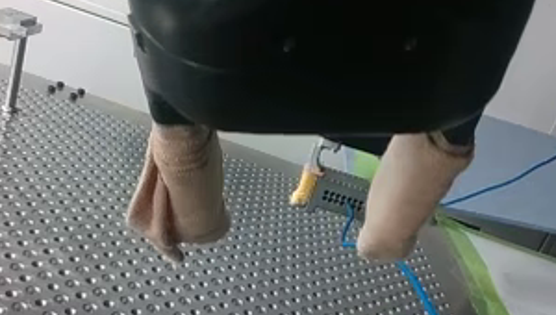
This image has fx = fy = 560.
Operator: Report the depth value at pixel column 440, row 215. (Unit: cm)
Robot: 82.8 cm
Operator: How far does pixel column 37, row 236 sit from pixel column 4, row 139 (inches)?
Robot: 7.3 in
